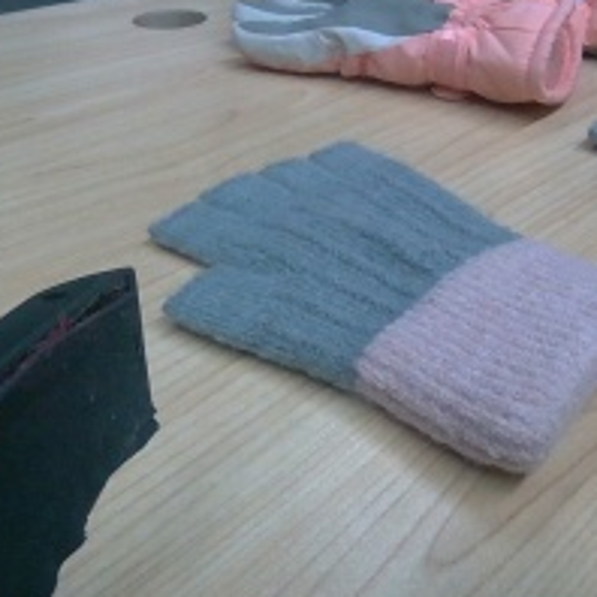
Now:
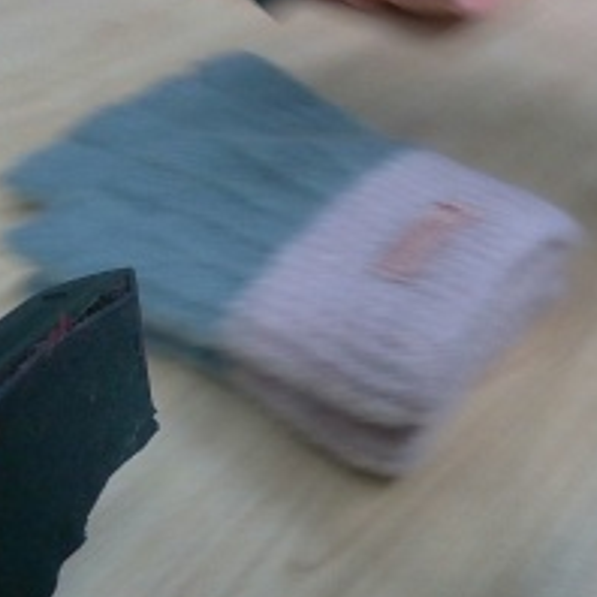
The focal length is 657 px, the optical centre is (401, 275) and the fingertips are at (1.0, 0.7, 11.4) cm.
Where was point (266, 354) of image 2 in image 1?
[400, 397]
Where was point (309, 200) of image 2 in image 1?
[423, 270]
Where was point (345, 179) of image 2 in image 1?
[455, 255]
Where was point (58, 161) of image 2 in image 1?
[190, 218]
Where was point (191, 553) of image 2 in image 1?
[331, 546]
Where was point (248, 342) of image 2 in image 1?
[383, 387]
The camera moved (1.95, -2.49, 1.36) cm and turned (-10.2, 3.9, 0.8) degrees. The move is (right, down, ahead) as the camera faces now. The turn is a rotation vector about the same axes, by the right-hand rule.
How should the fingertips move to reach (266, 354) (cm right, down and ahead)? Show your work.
Same point in image 1: (400, 397)
Lens distortion: small
With the camera's turn undone = (400, 397) rotated by (10.2, -3.9, -0.8) degrees = (356, 279)
Shift in x = 356 - 266 = 90 px
Pixels from centre = 356 - 401 = -45 px
Depth = (focal length × move right - pixels from centre × move ahead) / shift = (657 × 1.95 - (-45) × 1.36) / 90 = (1281.15 - (-61.2)) / 90 = 1342.35 / 90 = 14.9 cm
Right of the camera = (x - centre x) × depth / focal length = (266 - 401) × 14.9 / 657 = -3.1 cm
Down from the camera = (y - centre y) × depth / focal length = (354 - 275) × 14.9 / 657 = 1.8 cm
Offset = (right, down, depth) - fingertips = (-3.1, 1.8, 14.9) - (1.0, 0.7, 11.4) = (-4.1, 1.1, 3.5) cm
If I closed now, would that point be between the fingertips? no
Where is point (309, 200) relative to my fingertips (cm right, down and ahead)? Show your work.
Same point in image 1: (423, 270)
Lens distortion: small
With the camera's turn undone = (423, 270) rotated by (10.2, -3.9, -0.8) degrees = (377, 152)
Shift in x = 377 - 309 = 68 px
Pixels from centre = 377 - 401 = -24 px
Depth = (focal length × move right - pixels from centre × move ahead) / shift = (657 × 1.95 - (-24) × 1.36) / 68 = (1281.15 - (-32.64)) / 68 = 1313.79 / 68 = 19.3 cm
Right of the camera = (x - centre x) × depth / focal length = (309 - 401) × 19.3 / 657 = -2.7 cm
Down from the camera = (y - centre y) × depth / focal length = (200 - 275) × 19.3 / 657 = -2.2 cm
Offset = (right, down, depth) - fingertips = (-2.7, -2.2, 19.3) - (1.0, 0.7, 11.4) = (-3.7, -2.9, 7.9) cm
If I closed now, would that point be between the fingertips? no
